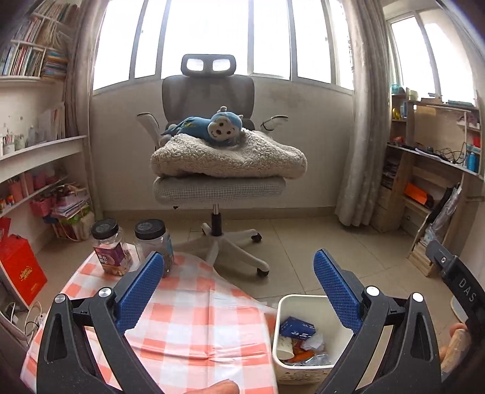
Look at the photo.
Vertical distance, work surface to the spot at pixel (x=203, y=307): 0.0 cm.
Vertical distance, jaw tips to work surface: 32.7 cm.
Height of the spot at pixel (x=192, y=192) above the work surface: 22.8 cm.
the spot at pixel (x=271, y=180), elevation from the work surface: 24.1 cm.
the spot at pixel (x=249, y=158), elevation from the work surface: 31.9 cm.
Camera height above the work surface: 40.8 cm.
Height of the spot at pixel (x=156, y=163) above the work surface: 31.2 cm.
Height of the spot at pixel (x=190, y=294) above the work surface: 0.0 cm.
